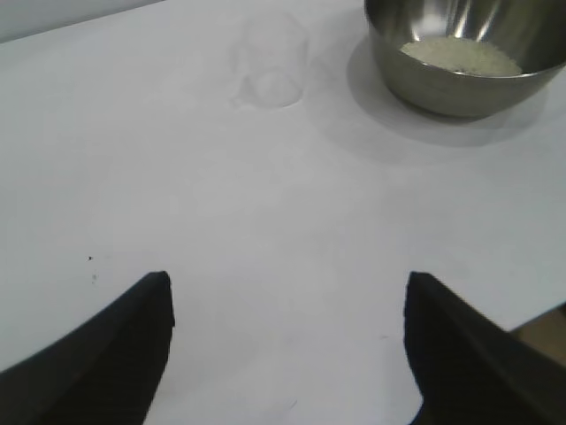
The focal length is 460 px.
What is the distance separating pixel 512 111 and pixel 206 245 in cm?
34.4

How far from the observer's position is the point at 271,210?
41.7 cm

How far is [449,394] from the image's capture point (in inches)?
3.77

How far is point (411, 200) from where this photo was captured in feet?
1.376

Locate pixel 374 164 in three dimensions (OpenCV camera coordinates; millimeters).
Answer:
(83, -35, 445)

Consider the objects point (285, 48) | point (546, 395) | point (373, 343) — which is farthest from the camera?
point (285, 48)

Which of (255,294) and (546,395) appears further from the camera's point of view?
(255,294)

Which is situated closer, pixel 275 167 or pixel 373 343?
pixel 373 343

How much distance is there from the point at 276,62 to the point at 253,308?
298mm

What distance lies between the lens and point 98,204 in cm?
42.5

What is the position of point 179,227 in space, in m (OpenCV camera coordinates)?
(-0.098, 0.024, 0.408)

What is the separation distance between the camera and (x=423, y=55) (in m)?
0.530

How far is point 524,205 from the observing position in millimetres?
415

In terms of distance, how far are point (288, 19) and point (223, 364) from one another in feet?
1.394

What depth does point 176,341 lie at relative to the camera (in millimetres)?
351

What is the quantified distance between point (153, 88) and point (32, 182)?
159 millimetres

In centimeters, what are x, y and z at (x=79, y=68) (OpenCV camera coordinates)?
(-24.3, -15.3, 53.4)

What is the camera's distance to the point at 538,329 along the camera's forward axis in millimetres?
356

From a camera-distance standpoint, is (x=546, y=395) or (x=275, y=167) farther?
(x=275, y=167)

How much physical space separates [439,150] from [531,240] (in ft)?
0.389

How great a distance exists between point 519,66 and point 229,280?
388 mm

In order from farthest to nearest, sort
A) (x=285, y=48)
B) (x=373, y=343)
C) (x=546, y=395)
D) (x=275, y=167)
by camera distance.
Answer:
1. (x=285, y=48)
2. (x=275, y=167)
3. (x=373, y=343)
4. (x=546, y=395)

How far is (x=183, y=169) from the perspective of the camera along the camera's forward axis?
44.6cm
